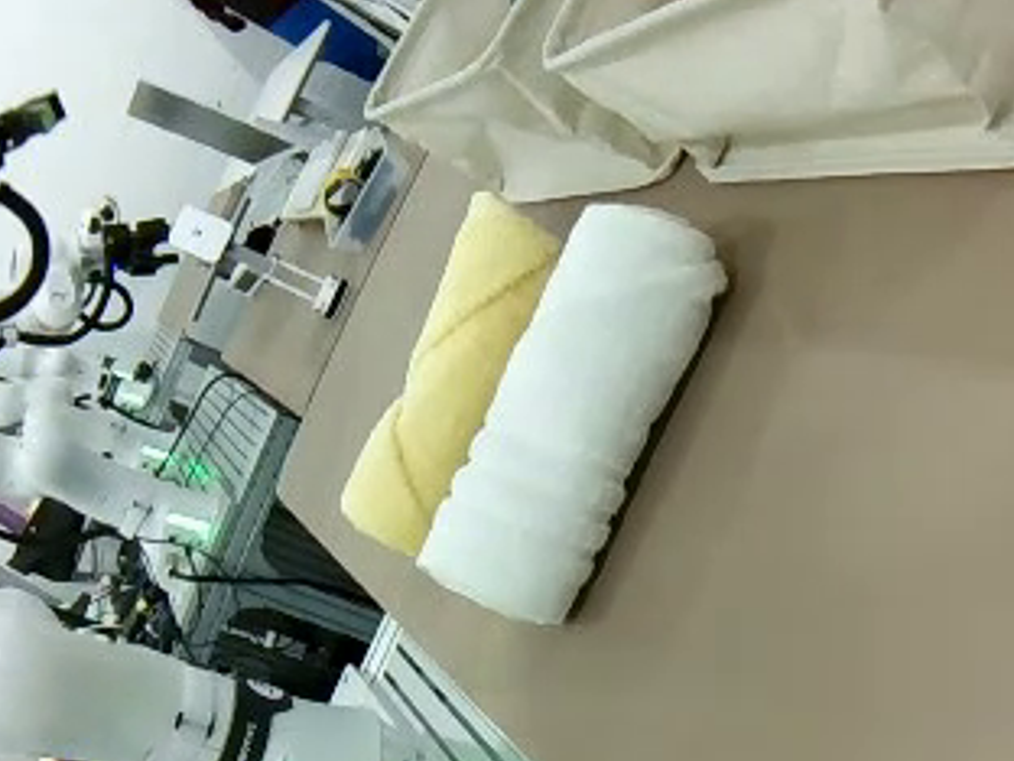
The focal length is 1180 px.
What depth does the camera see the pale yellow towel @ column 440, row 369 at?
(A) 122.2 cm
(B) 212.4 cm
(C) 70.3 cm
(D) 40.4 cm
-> (C)
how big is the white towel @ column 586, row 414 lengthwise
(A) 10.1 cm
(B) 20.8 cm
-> (B)
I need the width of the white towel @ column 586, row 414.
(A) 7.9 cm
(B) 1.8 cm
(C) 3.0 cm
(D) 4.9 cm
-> (A)
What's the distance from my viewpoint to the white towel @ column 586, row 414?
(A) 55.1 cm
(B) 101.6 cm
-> (A)
